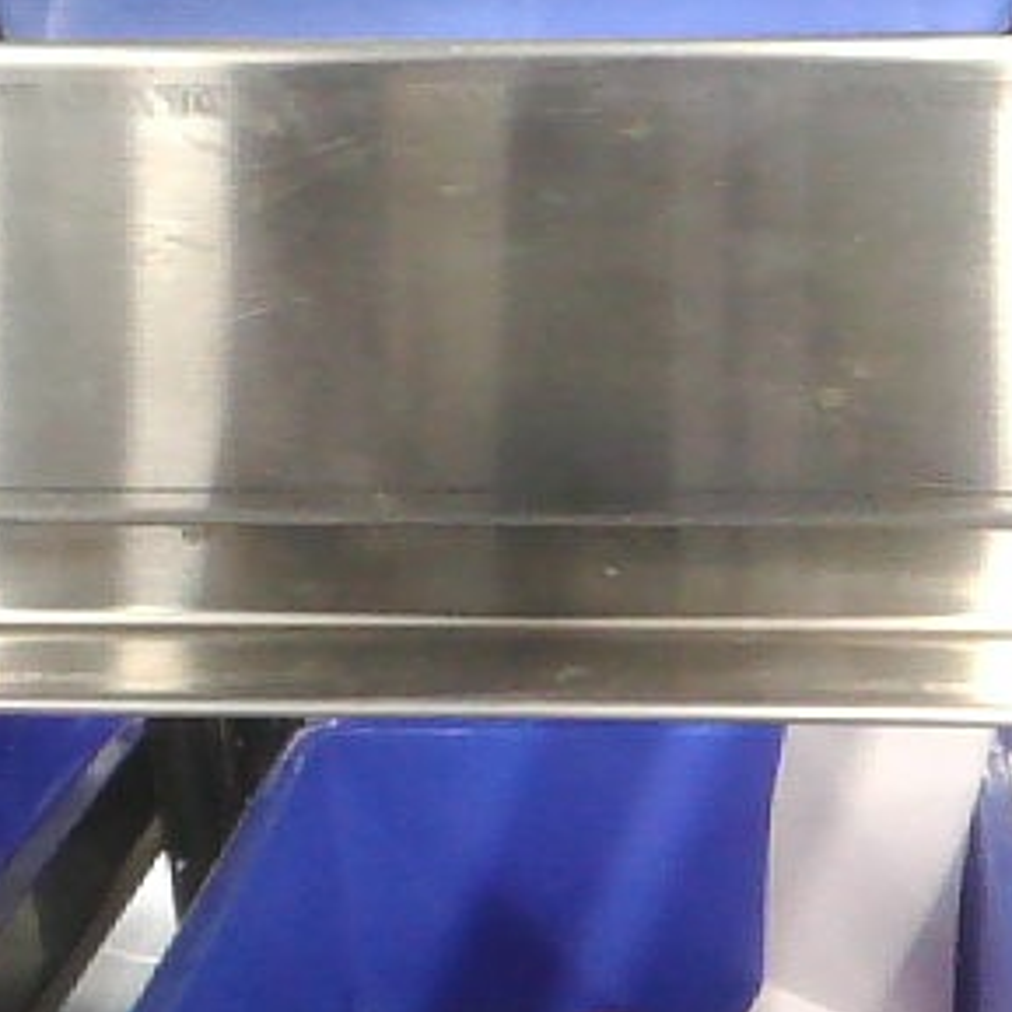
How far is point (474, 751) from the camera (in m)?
0.866
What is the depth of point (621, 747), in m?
0.863
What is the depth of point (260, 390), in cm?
24.5
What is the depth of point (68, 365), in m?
0.245
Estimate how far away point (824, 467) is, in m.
0.244
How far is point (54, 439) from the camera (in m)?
0.248
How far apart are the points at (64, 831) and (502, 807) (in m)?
0.361
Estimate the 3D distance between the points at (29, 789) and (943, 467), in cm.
96.3
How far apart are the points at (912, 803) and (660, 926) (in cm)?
16.0
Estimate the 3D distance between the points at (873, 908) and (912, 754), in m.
0.083
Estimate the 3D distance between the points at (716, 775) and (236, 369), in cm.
64.0
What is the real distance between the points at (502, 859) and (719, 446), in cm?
67.9
